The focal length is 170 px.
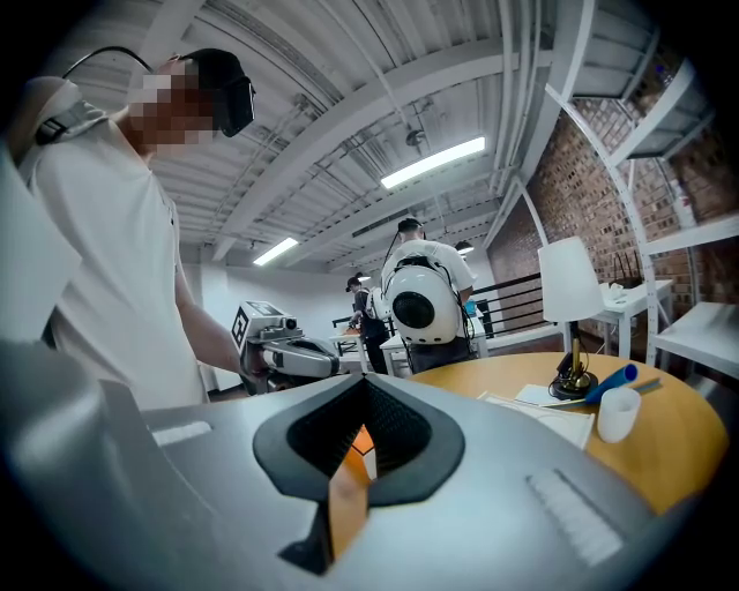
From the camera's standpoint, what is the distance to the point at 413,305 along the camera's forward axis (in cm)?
67.0

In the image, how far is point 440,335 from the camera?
2.340ft

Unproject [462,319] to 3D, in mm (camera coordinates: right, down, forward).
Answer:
(463, 135, 808)

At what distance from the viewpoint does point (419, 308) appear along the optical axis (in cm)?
67.0

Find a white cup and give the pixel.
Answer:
(618, 414)

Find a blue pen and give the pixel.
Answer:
[610,381]

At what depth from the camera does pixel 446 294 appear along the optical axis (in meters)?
0.67

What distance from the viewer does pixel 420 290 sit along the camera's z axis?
0.66m

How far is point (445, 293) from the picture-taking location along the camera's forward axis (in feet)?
2.19

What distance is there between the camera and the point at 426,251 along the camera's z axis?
0.92 meters

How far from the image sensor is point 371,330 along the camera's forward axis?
243.8cm

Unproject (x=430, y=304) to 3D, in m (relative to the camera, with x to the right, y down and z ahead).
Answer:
(0.234, 0.047, 0.655)

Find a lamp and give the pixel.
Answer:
[572, 303]
